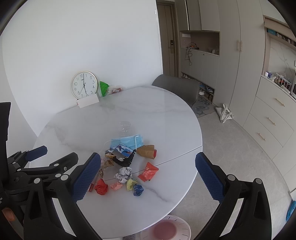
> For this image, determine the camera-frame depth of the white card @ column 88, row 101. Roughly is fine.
0.84 metres
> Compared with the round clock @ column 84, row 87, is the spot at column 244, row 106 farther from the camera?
yes
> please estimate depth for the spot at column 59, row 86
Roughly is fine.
0.72 metres
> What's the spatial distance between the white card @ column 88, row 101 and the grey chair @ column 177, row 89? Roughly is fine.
0.73 metres
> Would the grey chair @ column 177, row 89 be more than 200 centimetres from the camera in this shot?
no
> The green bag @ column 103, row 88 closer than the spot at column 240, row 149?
yes
